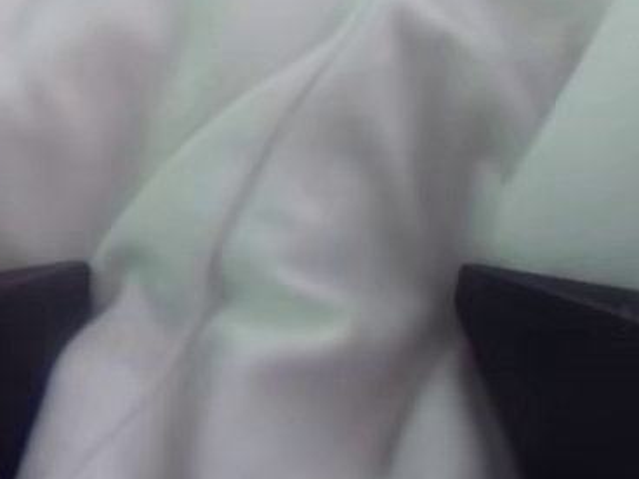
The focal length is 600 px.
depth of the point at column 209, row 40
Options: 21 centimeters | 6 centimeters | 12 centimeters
12 centimeters

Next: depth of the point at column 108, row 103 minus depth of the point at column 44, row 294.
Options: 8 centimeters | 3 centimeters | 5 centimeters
3 centimeters

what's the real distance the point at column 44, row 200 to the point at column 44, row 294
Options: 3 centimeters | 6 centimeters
3 centimeters

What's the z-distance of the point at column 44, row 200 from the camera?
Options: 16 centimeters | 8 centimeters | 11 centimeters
11 centimeters

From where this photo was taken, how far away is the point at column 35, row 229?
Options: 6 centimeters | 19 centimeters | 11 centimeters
11 centimeters

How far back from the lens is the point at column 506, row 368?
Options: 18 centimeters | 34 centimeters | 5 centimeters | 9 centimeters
9 centimeters

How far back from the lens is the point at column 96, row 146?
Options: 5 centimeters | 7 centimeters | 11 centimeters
11 centimeters

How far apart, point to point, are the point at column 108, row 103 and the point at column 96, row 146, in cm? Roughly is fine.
1 centimeter

